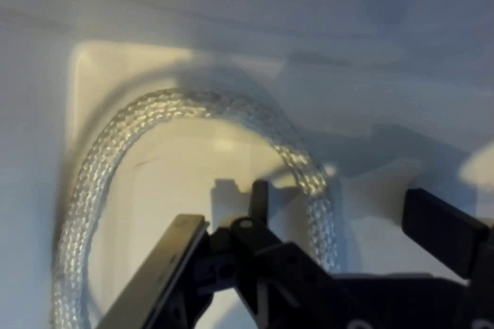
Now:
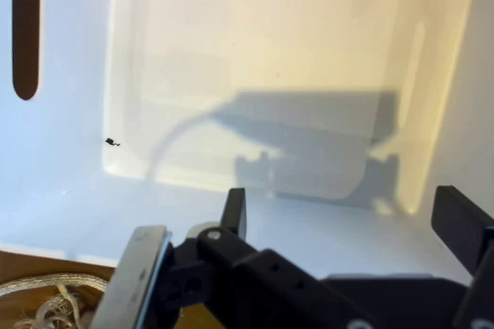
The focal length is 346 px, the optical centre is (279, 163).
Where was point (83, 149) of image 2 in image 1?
out of view
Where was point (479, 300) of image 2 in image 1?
on the gripper
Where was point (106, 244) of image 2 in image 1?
out of view
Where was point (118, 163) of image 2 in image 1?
out of view
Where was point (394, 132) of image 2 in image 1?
out of view
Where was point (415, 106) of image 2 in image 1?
out of view
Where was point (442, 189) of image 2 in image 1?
on the gripper
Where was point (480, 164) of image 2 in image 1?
out of view
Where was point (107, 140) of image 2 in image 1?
out of view
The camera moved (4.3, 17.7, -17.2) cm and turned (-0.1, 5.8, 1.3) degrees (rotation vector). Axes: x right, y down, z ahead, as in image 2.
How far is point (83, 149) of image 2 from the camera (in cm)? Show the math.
Same point in image 1: out of view, so can't triangulate
Depth ≈ 34.1 cm
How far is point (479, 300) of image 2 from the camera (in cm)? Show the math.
Same point in image 1: it moves with the camera, so can't triangulate
Depth ≈ 7.7 cm
